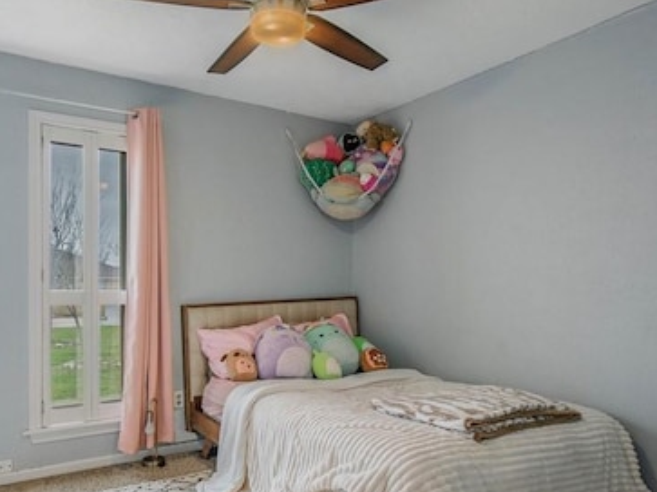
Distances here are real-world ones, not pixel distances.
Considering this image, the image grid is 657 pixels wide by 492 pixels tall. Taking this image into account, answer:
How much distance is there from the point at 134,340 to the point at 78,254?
0.66 m

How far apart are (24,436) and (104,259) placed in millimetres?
1172

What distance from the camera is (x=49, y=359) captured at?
9.74ft

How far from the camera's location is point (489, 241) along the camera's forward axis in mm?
3174

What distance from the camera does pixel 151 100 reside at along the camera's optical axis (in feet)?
11.2

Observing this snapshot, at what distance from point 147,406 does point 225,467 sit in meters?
0.73

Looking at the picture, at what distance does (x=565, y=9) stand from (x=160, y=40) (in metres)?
2.04

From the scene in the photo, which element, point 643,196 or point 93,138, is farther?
point 93,138

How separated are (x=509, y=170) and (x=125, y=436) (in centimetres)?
283

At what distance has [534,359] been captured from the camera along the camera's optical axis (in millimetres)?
2867

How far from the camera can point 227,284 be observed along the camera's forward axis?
3.66 m

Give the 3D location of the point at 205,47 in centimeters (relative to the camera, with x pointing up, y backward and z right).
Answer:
(109, -292, -69)

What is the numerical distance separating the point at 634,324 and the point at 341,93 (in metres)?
2.29

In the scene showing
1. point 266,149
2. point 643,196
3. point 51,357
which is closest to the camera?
point 643,196

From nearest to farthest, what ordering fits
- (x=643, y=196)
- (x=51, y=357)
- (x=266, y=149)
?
(x=643, y=196) → (x=51, y=357) → (x=266, y=149)

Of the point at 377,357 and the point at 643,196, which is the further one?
the point at 377,357

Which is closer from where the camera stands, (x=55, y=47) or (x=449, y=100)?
(x=55, y=47)

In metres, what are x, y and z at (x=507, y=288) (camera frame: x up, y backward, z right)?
(-0.26, -3.05, 1.05)

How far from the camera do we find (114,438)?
313 centimetres

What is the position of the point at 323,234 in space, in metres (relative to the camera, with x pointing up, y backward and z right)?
(0.08, -4.14, -0.06)

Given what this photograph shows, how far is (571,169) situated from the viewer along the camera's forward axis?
2.79 metres

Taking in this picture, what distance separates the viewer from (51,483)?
9.09 ft

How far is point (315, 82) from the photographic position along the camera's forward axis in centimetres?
343
